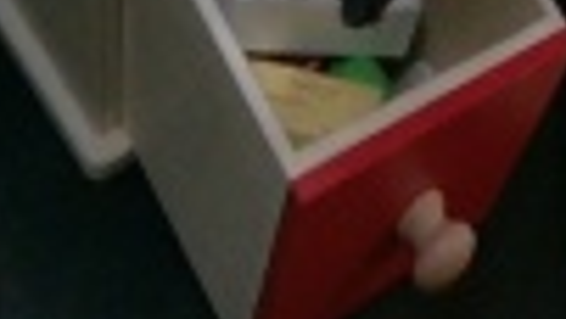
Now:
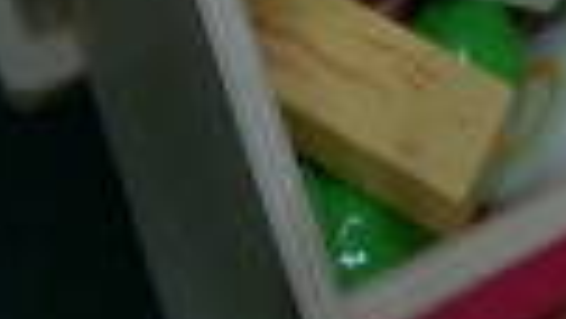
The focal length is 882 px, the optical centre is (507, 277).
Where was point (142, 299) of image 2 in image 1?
[181, 272]
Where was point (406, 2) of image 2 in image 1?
[316, 67]
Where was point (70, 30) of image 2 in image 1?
[122, 128]
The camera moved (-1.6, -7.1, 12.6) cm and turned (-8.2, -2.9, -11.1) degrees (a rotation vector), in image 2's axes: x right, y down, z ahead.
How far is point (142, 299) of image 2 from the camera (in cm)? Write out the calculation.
Same point in image 1: (181, 272)
Lens distortion: small
Corrected for the turn = (181, 272) rotated by (8.2, 2.9, 11.1) degrees = (245, 88)
Parallax in y = 88 - 299 = -211 px
Pixels from centre = 88 - 277 = -189 px
Depth = (focal length * move down - pixels from centre * move ahead) / parallax = (882 * (-7.1) - (-189) * 12.6) / (-211) = (-6262.2 - (-2381.4)) / (-211) = -3880.8 / (-211) = 18.4 cm
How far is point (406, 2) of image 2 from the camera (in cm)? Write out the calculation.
Same point in image 1: (316, 67)
Lens distortion: small, but non-square pixels can throw off triangulation
Depth by eye ~ 19.3 cm
